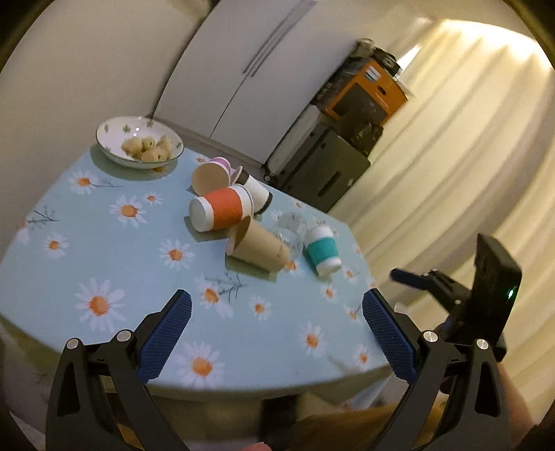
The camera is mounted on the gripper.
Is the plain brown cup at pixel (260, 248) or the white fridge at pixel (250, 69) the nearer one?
The closer one is the plain brown cup.
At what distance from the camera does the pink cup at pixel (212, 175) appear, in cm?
About 37.7 cm.
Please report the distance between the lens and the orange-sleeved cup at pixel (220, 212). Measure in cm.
Somewhere near 32.2 cm.
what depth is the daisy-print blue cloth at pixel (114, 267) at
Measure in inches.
8.1 in.
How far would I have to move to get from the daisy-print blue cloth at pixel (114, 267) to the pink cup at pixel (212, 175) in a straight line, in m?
Around 0.241 m, point to point.
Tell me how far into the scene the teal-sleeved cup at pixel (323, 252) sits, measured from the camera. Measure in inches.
The camera is 17.1 in from the teal-sleeved cup at pixel (323, 252).
